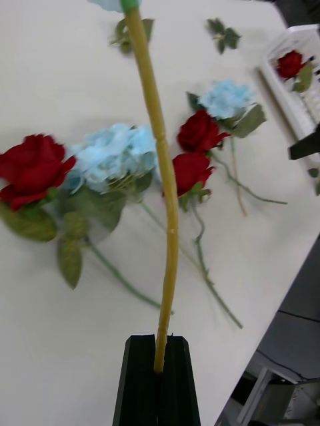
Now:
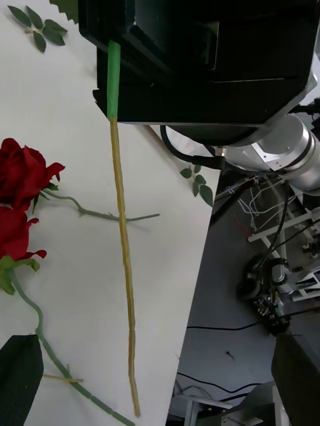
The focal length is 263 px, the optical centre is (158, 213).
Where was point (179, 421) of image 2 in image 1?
[251, 380]
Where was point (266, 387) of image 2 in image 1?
out of view
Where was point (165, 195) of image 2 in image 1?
[290, 185]
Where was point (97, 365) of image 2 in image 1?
[222, 281]
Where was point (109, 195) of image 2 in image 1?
[249, 171]
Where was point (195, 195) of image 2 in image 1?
[317, 194]
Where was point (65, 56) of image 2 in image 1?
[235, 58]
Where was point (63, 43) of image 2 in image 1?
[235, 47]
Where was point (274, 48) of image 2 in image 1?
out of view
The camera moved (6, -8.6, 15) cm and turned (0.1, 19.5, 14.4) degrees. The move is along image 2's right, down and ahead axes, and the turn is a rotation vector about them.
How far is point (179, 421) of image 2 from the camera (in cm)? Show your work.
In image 1: (251, 380)
Lens distortion: too large to triangulate
Depth by eye ≈ 60.4 cm
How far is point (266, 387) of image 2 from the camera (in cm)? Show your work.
In image 1: out of view, so can't triangulate
Depth by eye ≈ 46.2 cm
